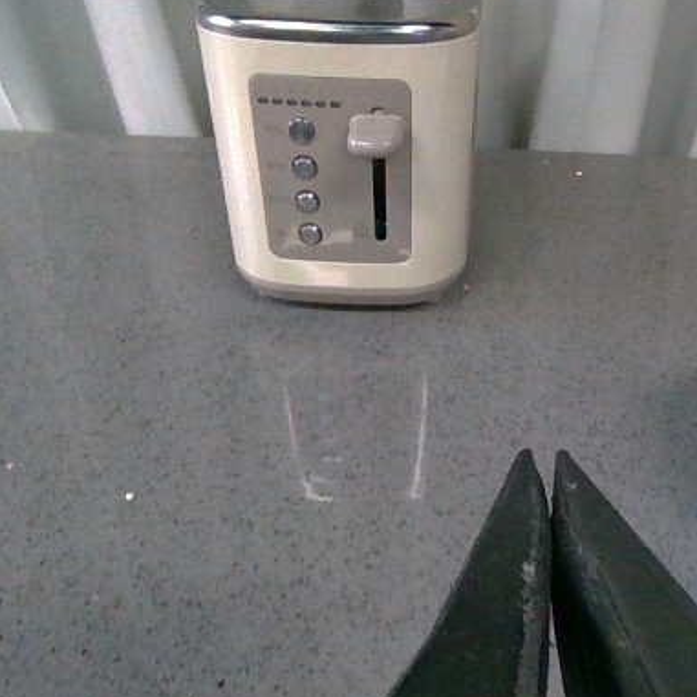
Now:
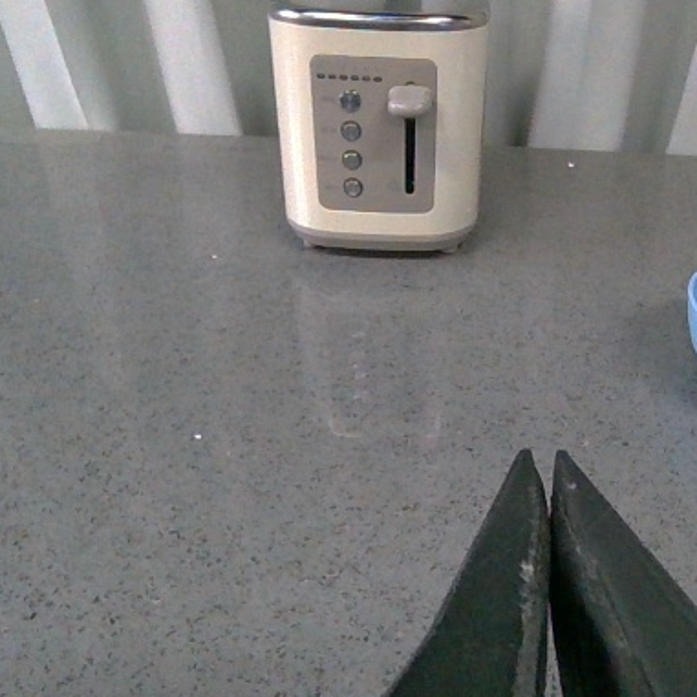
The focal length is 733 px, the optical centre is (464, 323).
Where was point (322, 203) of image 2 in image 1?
[274, 252]
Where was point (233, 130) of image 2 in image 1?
[189, 131]
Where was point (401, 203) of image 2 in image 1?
[371, 252]
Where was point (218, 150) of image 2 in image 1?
[169, 158]
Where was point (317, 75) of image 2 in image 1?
[259, 100]
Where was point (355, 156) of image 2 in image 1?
[312, 197]
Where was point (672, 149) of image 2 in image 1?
[696, 151]
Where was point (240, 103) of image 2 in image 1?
[195, 99]
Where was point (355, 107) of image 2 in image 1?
[309, 138]
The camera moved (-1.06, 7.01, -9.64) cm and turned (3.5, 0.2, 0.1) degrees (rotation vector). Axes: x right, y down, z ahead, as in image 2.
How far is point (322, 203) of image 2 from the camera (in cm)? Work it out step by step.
In image 1: (274, 252)
Lens distortion: small
Corrected for the turn = (274, 252) rotated by (-3.5, -0.2, -0.1) degrees = (272, 297)
Parallax in y = 297 - 203 = 94 px
Pixels from centre = 297 - 323 = -26 px
Depth = (focal length * move down - pixels from centre * move ahead) / parallax = (733 * 7.01 - (-26) * (-9.64)) / 94 = (5138.33 - 250.64) / 94 = 4887.69 / 94 = 52.0 cm
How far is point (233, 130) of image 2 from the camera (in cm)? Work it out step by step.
In image 1: (189, 131)
Lens distortion: small
Corrected for the turn = (189, 131) rotated by (-3.5, -0.2, -0.1) degrees = (190, 178)
Parallax in y = 178 - 130 = 48 px
Pixels from centre = 178 - 323 = -145 px
Depth = (focal length * move down - pixels from centre * move ahead) / parallax = (733 * 7.01 - (-145) * (-9.64)) / 48 = (5138.33 - 1397.8) / 48 = 3740.53 / 48 = 77.9 cm
